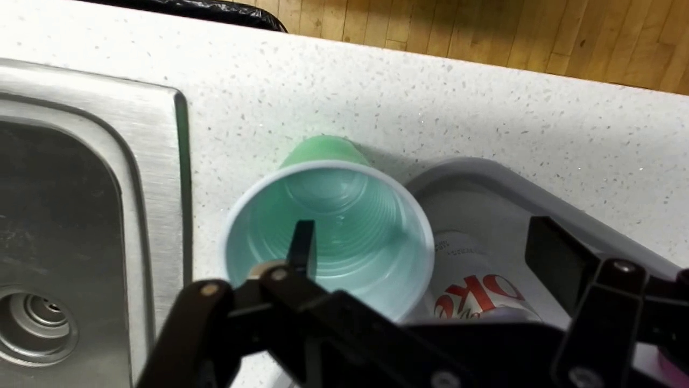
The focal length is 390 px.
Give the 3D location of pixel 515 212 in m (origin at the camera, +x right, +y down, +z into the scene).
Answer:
(0.126, 0.013, 0.294)

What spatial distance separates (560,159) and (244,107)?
222 mm

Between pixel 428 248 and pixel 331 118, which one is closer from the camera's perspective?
pixel 428 248

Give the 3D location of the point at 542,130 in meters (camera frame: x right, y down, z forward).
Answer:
(0.135, -0.044, 0.272)

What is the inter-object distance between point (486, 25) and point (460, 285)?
100.3 cm

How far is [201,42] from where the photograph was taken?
240mm

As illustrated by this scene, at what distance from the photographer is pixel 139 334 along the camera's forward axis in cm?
31.0

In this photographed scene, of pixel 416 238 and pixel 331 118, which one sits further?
pixel 331 118

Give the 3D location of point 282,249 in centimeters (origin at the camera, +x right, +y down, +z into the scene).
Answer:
(-3.7, 3.2, 22.7)

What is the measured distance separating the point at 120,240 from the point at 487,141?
0.889 ft

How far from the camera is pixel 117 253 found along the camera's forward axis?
0.291m

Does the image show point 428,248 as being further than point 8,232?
No

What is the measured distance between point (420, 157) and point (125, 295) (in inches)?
9.60

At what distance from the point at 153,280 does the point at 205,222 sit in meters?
0.061

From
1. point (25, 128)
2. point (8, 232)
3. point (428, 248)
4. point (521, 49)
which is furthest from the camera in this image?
point (521, 49)

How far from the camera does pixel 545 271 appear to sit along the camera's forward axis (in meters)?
0.146

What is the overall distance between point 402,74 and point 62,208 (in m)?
0.253

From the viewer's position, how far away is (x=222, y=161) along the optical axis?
269 mm

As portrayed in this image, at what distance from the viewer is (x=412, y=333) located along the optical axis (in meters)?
0.083

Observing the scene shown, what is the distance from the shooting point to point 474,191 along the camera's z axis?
286mm

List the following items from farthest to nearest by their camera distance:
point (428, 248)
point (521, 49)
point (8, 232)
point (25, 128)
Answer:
point (521, 49) → point (8, 232) → point (25, 128) → point (428, 248)

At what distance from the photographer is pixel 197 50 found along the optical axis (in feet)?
0.792

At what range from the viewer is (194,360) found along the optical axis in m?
0.084
